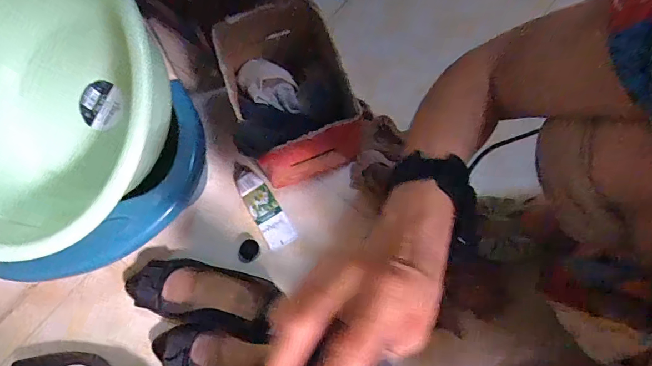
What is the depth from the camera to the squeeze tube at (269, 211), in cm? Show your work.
Edge pixels: (236, 163), (286, 245)
True span across the line of sight ~ 15.3 cm
Span in the image = sqrt((286 - 236)**2 + (245 - 163)**2) = 96 px
Focal length ~ 400 px
Depth = focal length * true span / span in the image = 400 * 15.3 / 96 = 63.8 cm
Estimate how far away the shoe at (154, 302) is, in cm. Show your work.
Edge pixels: (125, 283), (269, 322)
True span across the line of sight ~ 22.0 cm
Span in the image = sqrt((269 - 125)**2 + (322 - 283)**2) = 149 px
Depth = focal length * true span / span in the image = 400 * 22.0 / 149 = 59.1 cm
